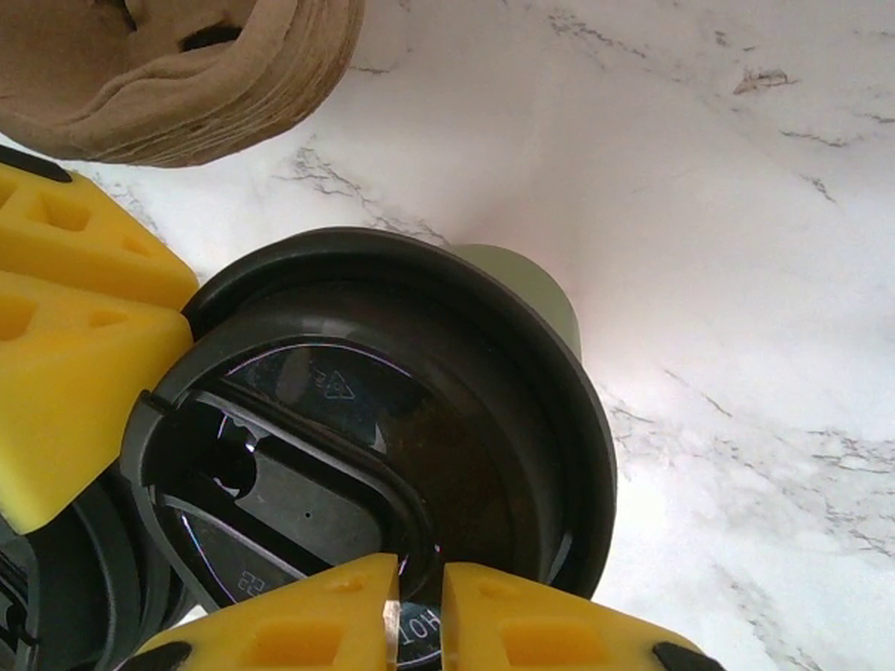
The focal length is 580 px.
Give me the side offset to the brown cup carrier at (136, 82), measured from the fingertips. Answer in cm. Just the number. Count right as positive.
-6.8
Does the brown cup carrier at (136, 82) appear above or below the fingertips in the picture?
Above
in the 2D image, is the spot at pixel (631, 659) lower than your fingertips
Yes
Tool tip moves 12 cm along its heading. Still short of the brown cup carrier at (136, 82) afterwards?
No
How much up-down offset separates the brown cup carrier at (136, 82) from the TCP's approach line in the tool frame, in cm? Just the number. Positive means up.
7.4
